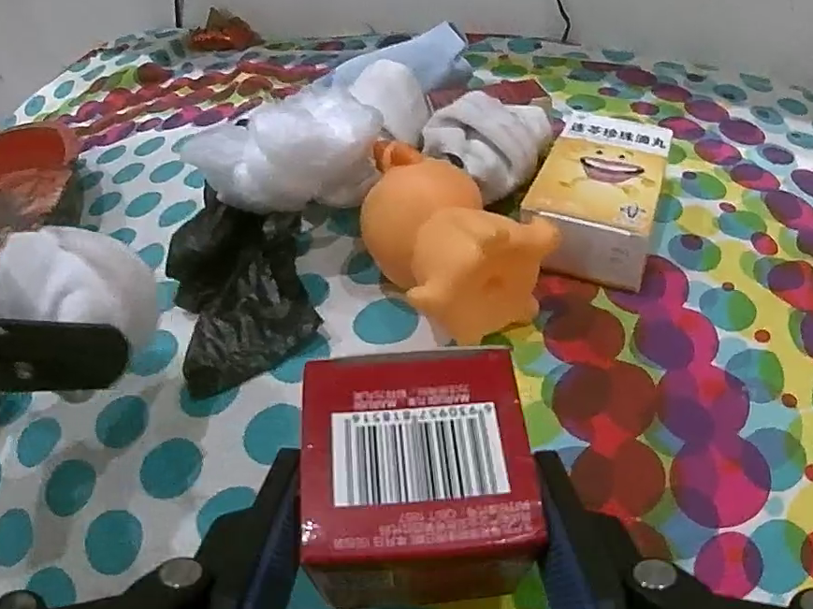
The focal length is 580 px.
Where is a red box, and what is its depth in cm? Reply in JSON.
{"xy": [417, 467], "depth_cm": 10.2}
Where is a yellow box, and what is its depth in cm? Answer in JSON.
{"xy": [600, 184], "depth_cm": 21.9}
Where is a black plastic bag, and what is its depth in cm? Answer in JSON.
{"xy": [230, 260], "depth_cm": 22.5}
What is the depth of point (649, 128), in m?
0.247
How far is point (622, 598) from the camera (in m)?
0.069
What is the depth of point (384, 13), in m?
0.439
